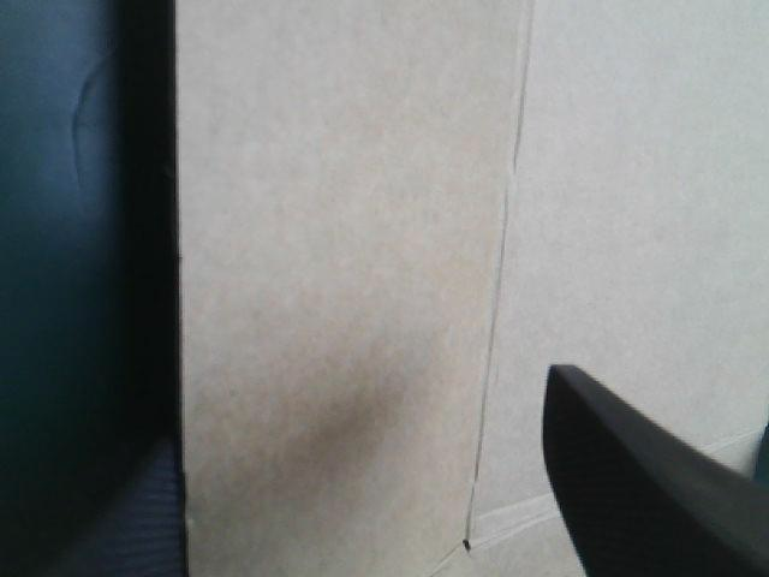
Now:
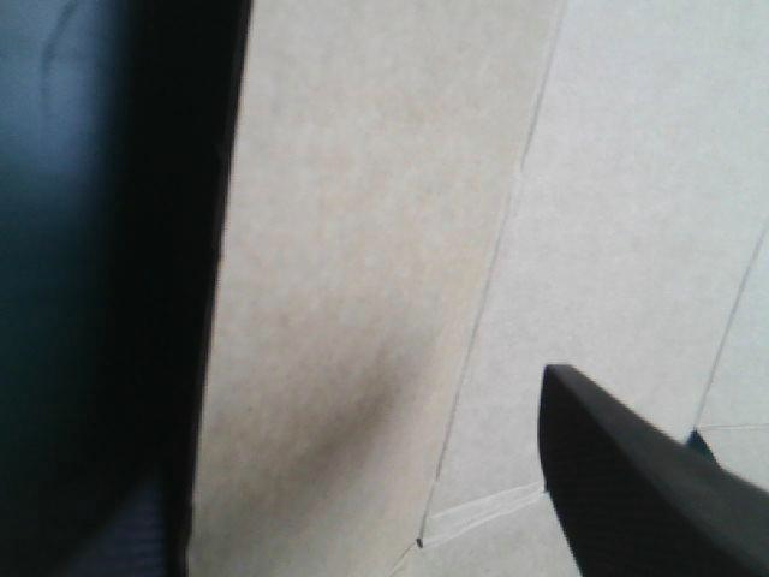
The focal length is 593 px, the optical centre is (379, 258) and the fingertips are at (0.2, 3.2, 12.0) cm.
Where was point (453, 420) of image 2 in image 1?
[484, 420]
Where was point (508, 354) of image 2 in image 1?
[534, 352]
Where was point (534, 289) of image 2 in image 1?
[551, 285]
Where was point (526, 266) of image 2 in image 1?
[538, 263]
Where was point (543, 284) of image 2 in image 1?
[560, 280]
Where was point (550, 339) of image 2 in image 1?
[579, 335]
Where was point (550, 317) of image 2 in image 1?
[575, 313]
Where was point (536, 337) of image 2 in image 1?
[562, 334]
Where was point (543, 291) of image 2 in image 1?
[562, 287]
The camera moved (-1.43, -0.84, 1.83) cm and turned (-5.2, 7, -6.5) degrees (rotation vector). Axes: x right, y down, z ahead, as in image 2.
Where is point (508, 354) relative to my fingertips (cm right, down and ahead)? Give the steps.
In image 1: (534, 352)
Lens distortion: small
With the camera's turn undone = (534, 352) rotated by (5.2, -7, 6.5) degrees = (449, 308)
Shift in x = 449 - 508 = -59 px
Pixels from centre = 449 - 379 = 70 px
Depth = (focal length × move right - pixels from centre × move ahead) / shift = (593 × (-1.43) - 70 × 1.83) / (-59) = (-847.99 - 128.1) / (-59) = -976.09 / (-59) = 16.5 cm
Right of the camera = (x - centre x) × depth / focal length = (508 - 379) × 16.5 / 593 = 3.6 cm
Down from the camera = (y - centre y) × depth / focal length = (354 - 258) × 16.5 / 593 = 2.7 cm
Offset = (right, down, depth) - fingertips = (3.6, 2.7, 16.5) - (0.2, 3.2, 12.0) = (3.4, -0.5, 4.5) cm
If I closed now, would that point be between the fingertips? no
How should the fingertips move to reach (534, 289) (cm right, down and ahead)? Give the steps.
In image 1: (551, 285)
Lens distortion: small
With the camera's turn undone = (551, 285) rotated by (5.2, -7, 6.5) degrees = (474, 246)
Shift in x = 474 - 534 = -60 px
Pixels from centre = 474 - 379 = 95 px
Depth = (focal length × move right - pixels from centre × move ahead) / shift = (593 × (-1.43) - 95 × 1.83) / (-60) = (-847.99 - 173.85) / (-60) = -1021.84 / (-60) = 17.0 cm
Right of the camera = (x - centre x) × depth / focal length = (534 - 379) × 17.0 / 593 = 4.4 cm
Down from the camera = (y - centre y) × depth / focal length = (289 - 258) × 17.0 / 593 = 0.9 cm
Offset = (right, down, depth) - fingertips = (4.4, 0.9, 17.0) - (0.2, 3.2, 12.0) = (4.2, -2.3, 5.0) cm
If I closed now, would that point be between the fingertips? no
